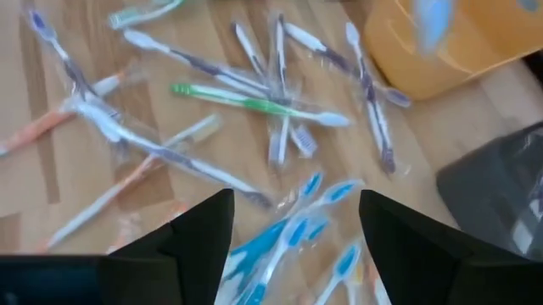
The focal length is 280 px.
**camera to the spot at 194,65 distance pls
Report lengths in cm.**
29 centimeters, roughly.

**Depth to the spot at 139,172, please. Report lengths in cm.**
Roughly 24 centimeters from the viewpoint.

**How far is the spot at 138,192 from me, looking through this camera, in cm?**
I'd say 24 centimeters.

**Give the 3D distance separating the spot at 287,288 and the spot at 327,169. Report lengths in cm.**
~12 centimeters

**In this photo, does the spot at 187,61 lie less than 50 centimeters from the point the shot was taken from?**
yes

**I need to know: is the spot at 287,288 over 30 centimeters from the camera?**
no

